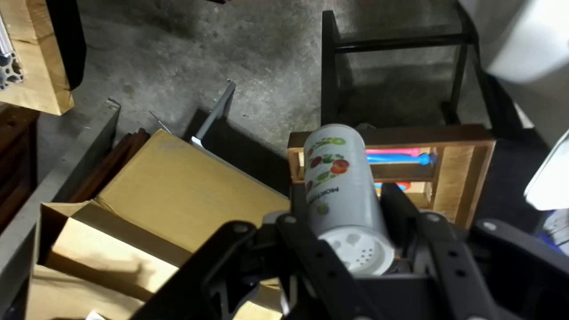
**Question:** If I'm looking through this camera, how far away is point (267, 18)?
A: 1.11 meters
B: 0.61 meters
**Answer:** A: 1.11 meters

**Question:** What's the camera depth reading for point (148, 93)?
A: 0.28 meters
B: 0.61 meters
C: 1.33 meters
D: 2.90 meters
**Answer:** C: 1.33 meters

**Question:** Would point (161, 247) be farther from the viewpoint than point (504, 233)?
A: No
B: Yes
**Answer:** B: Yes

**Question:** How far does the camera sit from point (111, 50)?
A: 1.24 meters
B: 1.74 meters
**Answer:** A: 1.24 meters

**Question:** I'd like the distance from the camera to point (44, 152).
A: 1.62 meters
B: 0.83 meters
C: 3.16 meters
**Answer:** A: 1.62 meters

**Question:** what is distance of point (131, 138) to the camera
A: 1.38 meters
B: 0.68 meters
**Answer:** A: 1.38 meters

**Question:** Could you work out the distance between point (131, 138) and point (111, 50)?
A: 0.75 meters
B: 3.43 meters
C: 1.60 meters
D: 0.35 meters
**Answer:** D: 0.35 meters

